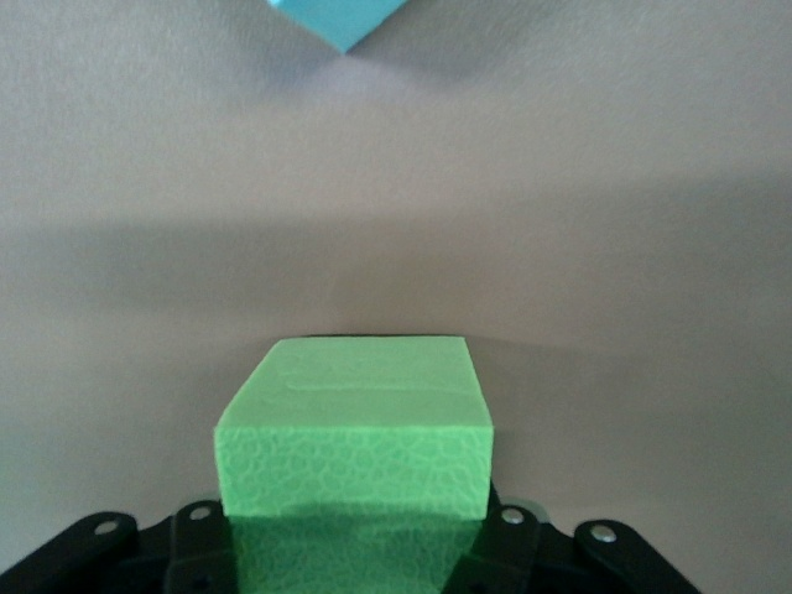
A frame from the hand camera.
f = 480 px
Q: How wide is the green block at <369, 426> where the fingers would close on it? Report lengths in cm. Digits only.
A: 6
Q: How far from the camera would you say the green block at <369, 426> is? Report lengths in cm. Digits only.
A: 10
